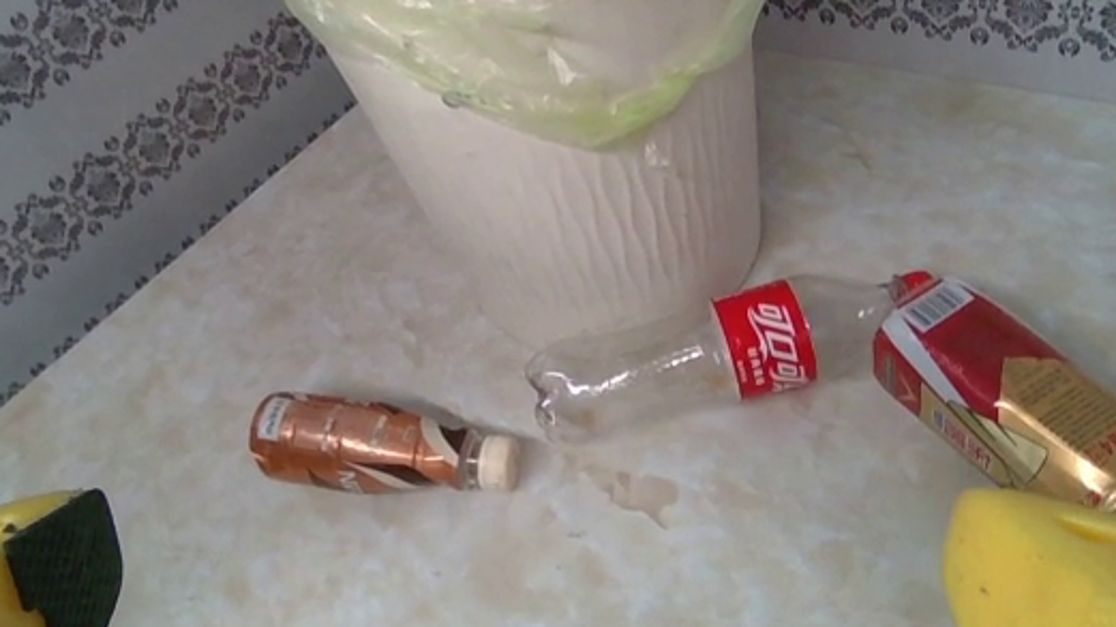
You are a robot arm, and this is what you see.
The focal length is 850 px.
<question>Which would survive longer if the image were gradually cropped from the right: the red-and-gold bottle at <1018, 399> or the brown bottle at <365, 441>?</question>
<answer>The brown bottle</answer>
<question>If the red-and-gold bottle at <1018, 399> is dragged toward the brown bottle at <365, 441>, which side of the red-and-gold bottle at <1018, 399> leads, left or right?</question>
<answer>Left</answer>
